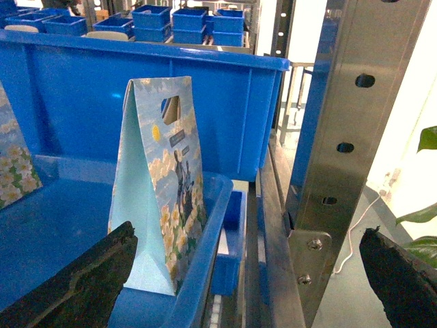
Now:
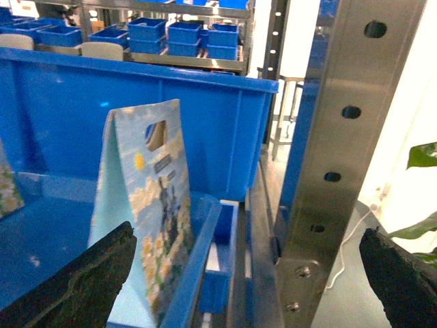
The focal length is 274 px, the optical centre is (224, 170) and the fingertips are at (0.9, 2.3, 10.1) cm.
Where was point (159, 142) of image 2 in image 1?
[173, 116]
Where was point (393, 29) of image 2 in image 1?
out of view
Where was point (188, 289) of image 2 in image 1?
[203, 262]
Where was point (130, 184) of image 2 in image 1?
[148, 153]
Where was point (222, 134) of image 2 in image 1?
[232, 113]
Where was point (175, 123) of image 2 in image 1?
[187, 100]
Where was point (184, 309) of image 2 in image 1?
[200, 281]
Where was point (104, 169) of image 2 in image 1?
[124, 138]
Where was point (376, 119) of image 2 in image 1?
[388, 90]
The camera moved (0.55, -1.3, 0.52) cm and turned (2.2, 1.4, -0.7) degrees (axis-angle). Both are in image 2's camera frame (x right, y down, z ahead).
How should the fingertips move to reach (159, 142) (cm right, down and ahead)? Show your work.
Match in image 1: (173, 116)
Lens distortion: small
Without the rotation = (173, 116) rotated by (-2.2, -1.4, 0.7) degrees = (167, 126)
Shift in y = 126 − 142 = -16 px
Pixels from centre = 126 − 170 = -44 px
Depth = (focal length × move down − pixels from centre × move ahead) ÷ shift = (274 × (-1.3) − (-44) × 0.52) ÷ (-16) = (-356.2 − (-22.88)) ÷ (-16) = -333.32 ÷ (-16) = 20.8 cm
Right of the camera = (x − centre x) × depth ÷ focal length = (159 − 224) × 20.8 ÷ 274 = -4.9 cm
Down from the camera = (y − centre y) × depth ÷ focal length = (142 − 170) × 20.8 ÷ 274 = -2.1 cm
Offset = (right, down, depth) − fingertips = (-4.9, -2.1, 20.8) − (0.9, 2.3, 10.1) = (-5.8, -4.4, 10.7) cm
Would the fingertips close on that exact spot? no
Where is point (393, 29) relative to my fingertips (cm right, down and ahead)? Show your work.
Match in image 1: out of view, so can't triangulate
Depth ≈ 15.7 cm
Right of the camera = (x − centre x) × depth ÷ focal length = (393 − 224) × 15.7 ÷ 274 = 9.7 cm
Down from the camera = (y − centre y) × depth ÷ focal length = (29 − 170) × 15.7 ÷ 274 = -8.1 cm
Offset = (right, down, depth) − fingertips = (9.7, -8.1, 15.7) − (0.9, 2.3, 10.1) = (8.8, -10.4, 5.6) cm
Would the fingertips close on that exact spot? no
